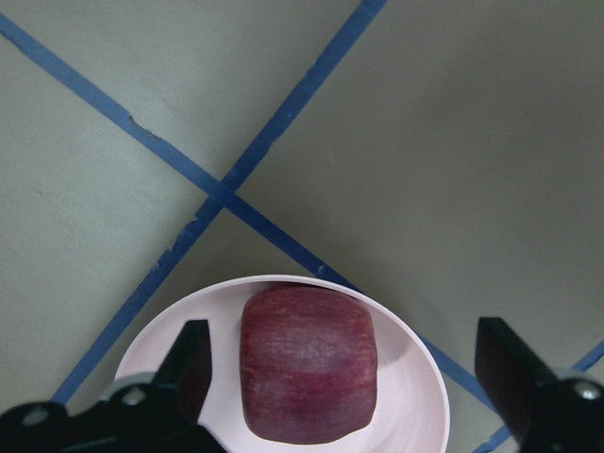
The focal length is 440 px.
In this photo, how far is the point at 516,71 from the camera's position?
0.225 m

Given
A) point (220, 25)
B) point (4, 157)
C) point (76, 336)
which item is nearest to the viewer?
point (220, 25)

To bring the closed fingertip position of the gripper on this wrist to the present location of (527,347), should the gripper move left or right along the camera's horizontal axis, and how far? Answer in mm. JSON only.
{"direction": "right", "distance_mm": 49}

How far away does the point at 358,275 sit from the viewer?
0.844 feet

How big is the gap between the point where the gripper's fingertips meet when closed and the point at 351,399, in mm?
54

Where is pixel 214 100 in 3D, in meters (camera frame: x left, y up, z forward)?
(0.049, 0.065, 0.230)

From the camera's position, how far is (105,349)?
27.4 centimetres

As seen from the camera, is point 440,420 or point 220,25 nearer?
point 220,25

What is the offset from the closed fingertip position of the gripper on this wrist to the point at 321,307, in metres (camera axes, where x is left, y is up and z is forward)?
(0.006, 0.000, 0.048)

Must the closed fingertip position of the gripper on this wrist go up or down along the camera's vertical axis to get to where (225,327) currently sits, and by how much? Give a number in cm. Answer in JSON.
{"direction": "down", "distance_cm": 2.2}

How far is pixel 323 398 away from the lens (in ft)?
0.632

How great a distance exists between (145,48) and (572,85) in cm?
21.9

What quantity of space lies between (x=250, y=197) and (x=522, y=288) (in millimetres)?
166

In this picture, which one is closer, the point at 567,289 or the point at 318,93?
the point at 318,93

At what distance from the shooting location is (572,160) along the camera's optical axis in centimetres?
23.7

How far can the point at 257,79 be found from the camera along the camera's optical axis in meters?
0.227

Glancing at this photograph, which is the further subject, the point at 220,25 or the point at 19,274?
the point at 19,274

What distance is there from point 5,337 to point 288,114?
0.223m

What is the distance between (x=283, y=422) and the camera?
0.194m

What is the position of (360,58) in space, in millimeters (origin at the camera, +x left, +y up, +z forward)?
(-26, 84, 224)

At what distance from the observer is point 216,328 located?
0.853 ft

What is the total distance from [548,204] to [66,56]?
268 mm

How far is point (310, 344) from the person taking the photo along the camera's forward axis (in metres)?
0.195

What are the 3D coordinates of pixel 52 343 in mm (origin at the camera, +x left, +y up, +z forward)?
(160, -74, 273)

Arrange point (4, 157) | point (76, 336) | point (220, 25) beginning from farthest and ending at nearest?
point (76, 336) > point (4, 157) > point (220, 25)

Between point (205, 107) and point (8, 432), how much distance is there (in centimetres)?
17.7

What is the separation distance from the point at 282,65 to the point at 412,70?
0.066 metres
